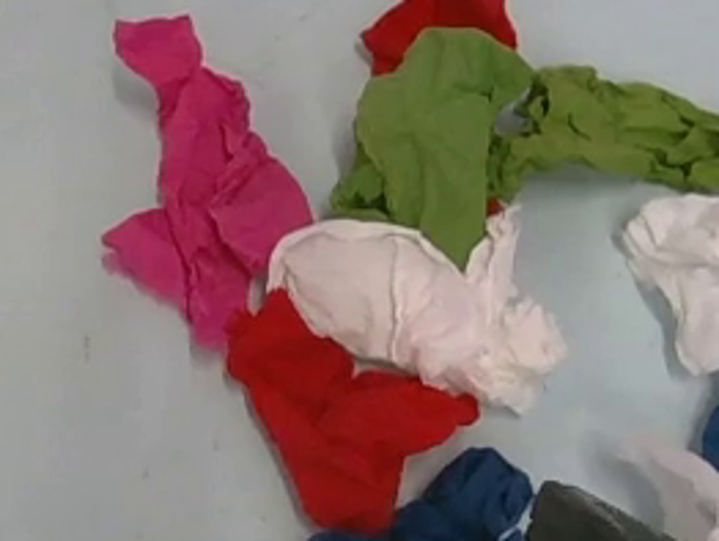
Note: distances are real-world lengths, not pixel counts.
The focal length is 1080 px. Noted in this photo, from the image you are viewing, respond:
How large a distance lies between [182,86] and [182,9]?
2.38 inches

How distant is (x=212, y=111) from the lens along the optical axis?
33.2 cm

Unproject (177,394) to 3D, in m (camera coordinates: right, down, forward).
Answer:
(-0.051, 0.035, 0.298)

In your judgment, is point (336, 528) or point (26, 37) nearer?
point (336, 528)

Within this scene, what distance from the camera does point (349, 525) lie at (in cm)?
26.3

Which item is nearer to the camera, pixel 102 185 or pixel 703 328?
pixel 703 328

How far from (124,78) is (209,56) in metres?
0.03

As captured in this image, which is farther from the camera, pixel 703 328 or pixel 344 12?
pixel 344 12

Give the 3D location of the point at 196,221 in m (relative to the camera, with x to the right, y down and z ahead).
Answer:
(-0.049, -0.014, 0.317)

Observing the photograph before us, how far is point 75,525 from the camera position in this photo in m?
0.28

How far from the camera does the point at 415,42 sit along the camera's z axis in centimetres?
32.8

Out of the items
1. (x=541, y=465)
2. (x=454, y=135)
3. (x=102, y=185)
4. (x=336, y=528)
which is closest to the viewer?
(x=336, y=528)

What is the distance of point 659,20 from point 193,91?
154 mm

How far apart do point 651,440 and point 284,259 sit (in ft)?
0.36

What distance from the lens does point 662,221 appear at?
31.5 cm

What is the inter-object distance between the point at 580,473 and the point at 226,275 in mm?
111

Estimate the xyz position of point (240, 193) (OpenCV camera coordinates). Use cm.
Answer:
(-3.6, -2.2, 31.9)

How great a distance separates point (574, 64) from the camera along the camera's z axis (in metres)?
0.36

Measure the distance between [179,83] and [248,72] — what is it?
0.04 m

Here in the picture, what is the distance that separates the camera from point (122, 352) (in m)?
0.30

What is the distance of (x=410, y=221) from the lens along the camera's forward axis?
0.30 meters

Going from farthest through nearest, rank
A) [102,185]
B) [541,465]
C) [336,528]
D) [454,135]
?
[102,185]
[454,135]
[541,465]
[336,528]

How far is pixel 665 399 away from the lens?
0.969 ft
